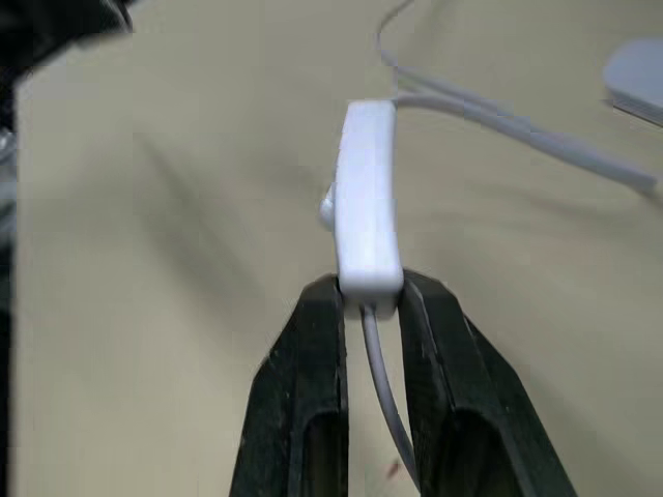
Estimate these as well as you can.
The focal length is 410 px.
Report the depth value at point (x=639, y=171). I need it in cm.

17.0

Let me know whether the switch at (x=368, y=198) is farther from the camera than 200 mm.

no

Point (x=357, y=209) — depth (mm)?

94

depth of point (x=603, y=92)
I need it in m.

0.201

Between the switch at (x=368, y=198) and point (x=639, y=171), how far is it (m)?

0.145

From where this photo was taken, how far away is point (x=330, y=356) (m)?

0.067

